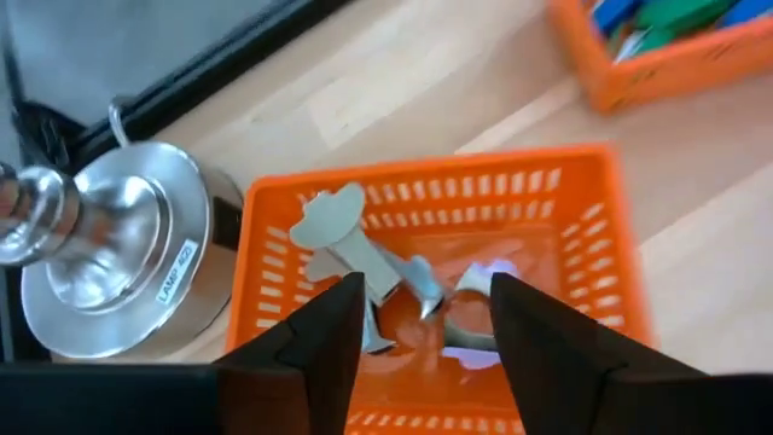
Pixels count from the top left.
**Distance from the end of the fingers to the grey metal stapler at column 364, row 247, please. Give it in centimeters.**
6.6 cm.

